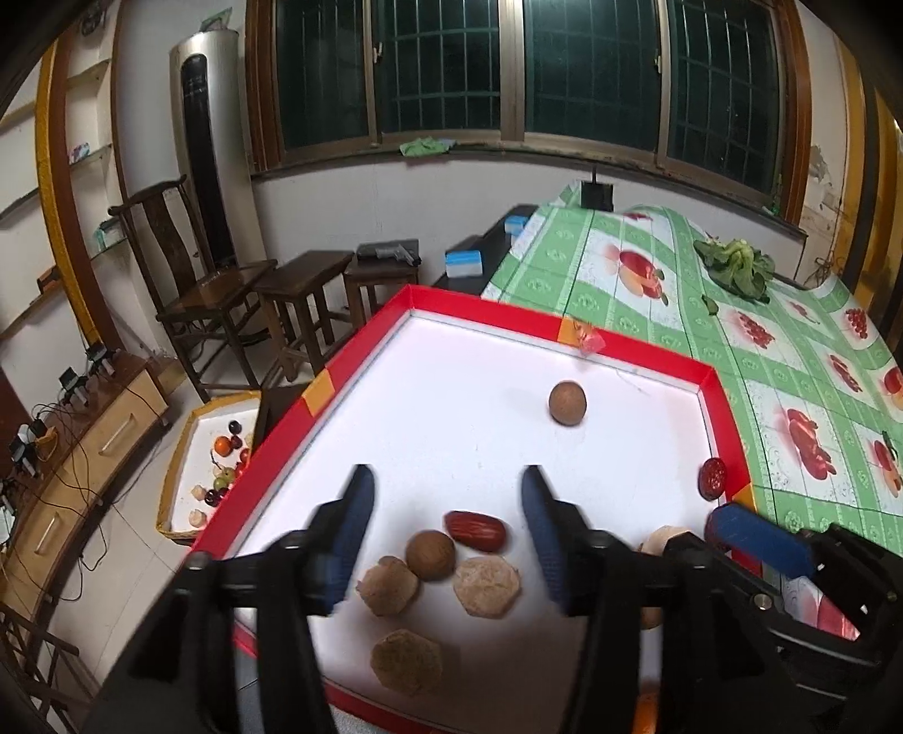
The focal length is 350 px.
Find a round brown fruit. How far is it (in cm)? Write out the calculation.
Pixel: (565, 398)
Edge pixels: (567, 380), (567, 426)
Span in the image = 426 − 380 = 46 px
True span ≈ 2.6 cm
Distance from the camera = focal length × true span / span in the image = 350 × 2.6 / 46 = 19.8 cm
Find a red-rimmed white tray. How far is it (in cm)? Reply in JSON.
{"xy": [437, 396], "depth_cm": 21.5}
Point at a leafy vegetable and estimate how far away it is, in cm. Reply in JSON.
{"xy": [735, 266], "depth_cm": 39.0}
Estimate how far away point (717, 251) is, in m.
0.405
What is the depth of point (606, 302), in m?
0.312
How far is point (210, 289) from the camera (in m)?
1.126
